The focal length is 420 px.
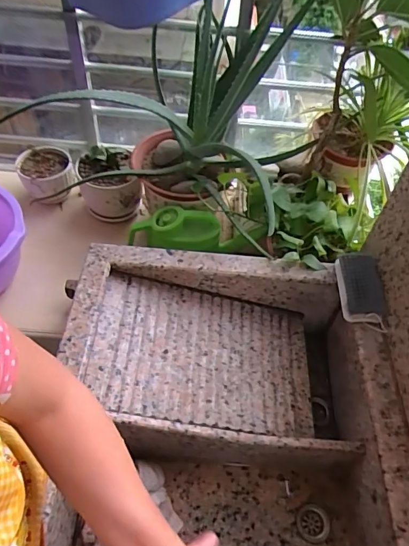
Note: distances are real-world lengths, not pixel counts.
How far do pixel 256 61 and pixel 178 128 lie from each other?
0.234 meters

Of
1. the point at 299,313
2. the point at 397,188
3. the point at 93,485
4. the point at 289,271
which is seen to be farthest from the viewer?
the point at 299,313

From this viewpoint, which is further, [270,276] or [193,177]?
[193,177]

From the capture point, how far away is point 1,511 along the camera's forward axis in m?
0.296

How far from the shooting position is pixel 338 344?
0.857m

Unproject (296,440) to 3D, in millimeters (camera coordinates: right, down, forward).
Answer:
(153, 279, 698)

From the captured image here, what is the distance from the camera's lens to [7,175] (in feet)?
3.985

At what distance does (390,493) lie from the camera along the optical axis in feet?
1.883

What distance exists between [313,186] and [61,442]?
2.545 ft

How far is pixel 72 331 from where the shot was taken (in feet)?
2.275

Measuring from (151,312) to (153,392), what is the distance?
0.150 meters

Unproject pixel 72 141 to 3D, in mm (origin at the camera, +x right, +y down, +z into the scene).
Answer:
(-355, -353, 1143)

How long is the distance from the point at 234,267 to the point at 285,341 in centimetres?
18.9

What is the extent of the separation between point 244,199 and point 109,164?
0.360 meters

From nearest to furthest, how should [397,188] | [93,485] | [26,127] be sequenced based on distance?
[93,485]
[397,188]
[26,127]

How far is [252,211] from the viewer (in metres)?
0.991

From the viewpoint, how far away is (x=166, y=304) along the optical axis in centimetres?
79.9

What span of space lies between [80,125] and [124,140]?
0.121 meters

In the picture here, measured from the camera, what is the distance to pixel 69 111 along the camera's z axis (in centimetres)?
110.6

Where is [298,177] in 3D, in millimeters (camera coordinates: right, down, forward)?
(233, -238, 1044)

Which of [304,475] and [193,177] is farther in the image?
[193,177]

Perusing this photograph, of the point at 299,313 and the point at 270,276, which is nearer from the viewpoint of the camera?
the point at 270,276

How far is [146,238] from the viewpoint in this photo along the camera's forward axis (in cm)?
97.5
